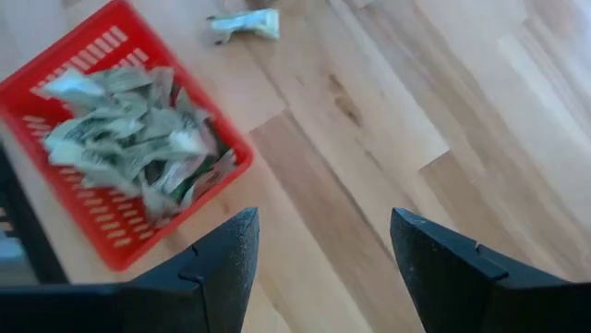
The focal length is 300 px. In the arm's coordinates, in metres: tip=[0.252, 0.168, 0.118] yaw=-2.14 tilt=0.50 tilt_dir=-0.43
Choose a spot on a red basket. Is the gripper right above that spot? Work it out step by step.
Red basket: at (112, 42)
Where the gripper would land: (326, 213)
Error right in the image ≈ -0.159 m
Error up in the image ≈ 0.125 m
Image right, in the arm's axes = (cos(yaw), sin(yaw)) = (cos(-2.14), sin(-2.14)) = (-0.539, -0.842)
Image up, in the arm's axes = (-sin(yaw), cos(yaw)) = (0.842, -0.539)
Move = error right * image right + error up * image up = -0.159 * (-0.539, -0.842) + 0.125 * (0.842, -0.539) = (0.191, 0.067) m
Goal = tip + move = (0.252, 0.168) + (0.191, 0.067) = (0.443, 0.235) m
Length of the move = sqrt(0.191^2 + 0.067^2) = 0.202 m
Lined up (within 0.02 m)? 0.202 >= 0.02, so no
